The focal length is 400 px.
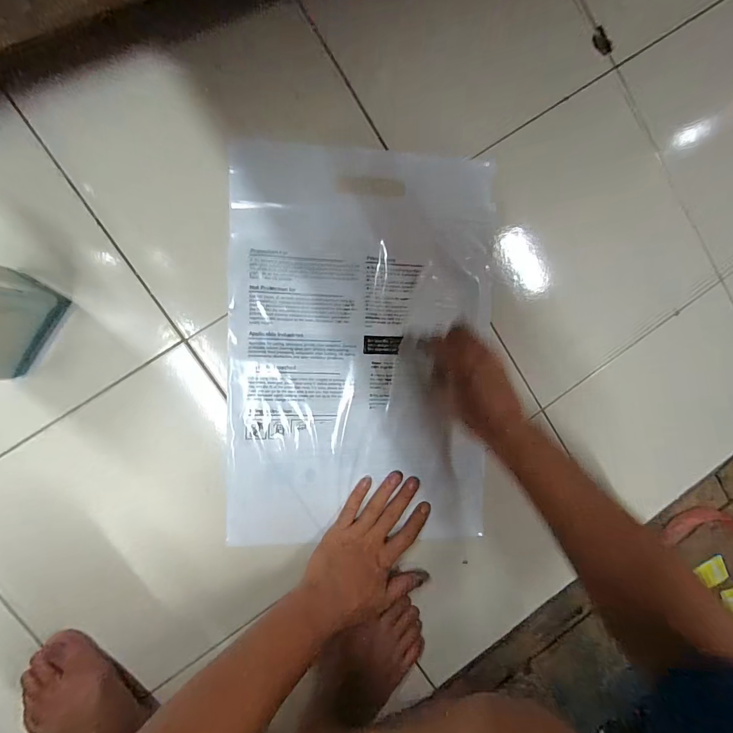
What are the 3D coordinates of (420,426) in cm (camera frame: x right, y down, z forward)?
(6.4, 7.0, 46.5)

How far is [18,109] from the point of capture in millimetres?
391

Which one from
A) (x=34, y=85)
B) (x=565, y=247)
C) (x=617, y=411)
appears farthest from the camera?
(x=565, y=247)

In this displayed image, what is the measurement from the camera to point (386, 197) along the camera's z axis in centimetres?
45.4

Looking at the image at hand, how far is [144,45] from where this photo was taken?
416 millimetres

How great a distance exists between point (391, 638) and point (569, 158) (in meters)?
0.681

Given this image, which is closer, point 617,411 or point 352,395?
point 352,395

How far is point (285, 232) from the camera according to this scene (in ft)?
1.447

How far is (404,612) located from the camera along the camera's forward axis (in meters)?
0.469

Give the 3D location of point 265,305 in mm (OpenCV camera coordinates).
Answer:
(-111, -67, 435)

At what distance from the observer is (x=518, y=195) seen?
0.639 m

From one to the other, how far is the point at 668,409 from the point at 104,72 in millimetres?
789

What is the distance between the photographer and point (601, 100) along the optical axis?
0.518 meters

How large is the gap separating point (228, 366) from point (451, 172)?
13.06 inches

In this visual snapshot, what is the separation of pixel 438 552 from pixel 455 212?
403 mm

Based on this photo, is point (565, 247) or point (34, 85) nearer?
point (34, 85)

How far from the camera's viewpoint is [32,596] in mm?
422

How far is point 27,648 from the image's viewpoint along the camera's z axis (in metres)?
0.417

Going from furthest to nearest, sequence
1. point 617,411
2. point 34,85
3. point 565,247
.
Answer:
point 565,247, point 617,411, point 34,85

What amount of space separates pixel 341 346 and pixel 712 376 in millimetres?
491

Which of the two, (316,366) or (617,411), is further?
(617,411)

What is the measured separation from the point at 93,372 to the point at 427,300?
1.227 feet

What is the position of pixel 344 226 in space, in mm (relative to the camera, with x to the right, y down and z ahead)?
(-24, -159, 451)
